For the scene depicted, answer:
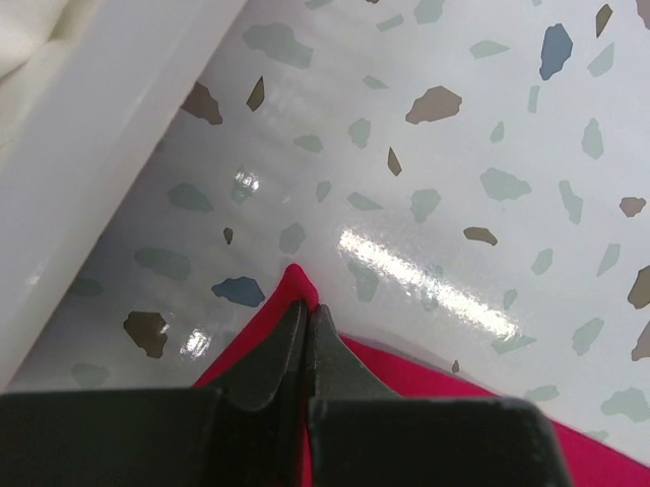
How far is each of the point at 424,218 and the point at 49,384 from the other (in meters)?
0.157

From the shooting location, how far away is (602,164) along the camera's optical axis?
159 millimetres

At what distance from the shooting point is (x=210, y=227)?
15.0cm

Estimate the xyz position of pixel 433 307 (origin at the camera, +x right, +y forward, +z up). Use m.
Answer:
(0.040, 0.157, -0.024)

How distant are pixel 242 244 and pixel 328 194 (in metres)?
0.038

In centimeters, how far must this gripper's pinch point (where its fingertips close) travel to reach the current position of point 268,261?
2.5

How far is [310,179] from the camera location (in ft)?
0.496

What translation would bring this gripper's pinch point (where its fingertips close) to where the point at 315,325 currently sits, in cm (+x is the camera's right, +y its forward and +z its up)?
(0.3, -3.0, 0.1)

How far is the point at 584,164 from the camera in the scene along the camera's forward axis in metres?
0.158

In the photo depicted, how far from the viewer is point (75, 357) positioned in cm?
14.9

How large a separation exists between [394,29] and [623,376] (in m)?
0.170

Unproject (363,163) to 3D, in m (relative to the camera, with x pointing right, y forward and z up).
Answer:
(0.012, 0.152, 0.032)

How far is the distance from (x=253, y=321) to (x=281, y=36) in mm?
108

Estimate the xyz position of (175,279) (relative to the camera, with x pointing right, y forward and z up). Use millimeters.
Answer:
(-59, 150, -12)

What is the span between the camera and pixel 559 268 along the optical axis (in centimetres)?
16.0

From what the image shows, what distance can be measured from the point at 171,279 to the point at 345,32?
0.115 metres

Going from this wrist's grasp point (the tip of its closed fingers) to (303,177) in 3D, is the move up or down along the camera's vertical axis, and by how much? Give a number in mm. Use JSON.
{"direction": "up", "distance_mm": 51}

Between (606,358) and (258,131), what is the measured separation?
6.67 inches

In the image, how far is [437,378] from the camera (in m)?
0.156

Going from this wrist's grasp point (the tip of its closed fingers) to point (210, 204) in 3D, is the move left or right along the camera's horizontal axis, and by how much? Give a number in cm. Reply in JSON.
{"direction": "left", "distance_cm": 3.7}

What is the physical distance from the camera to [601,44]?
6.13 inches

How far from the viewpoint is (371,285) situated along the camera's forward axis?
6.11 inches
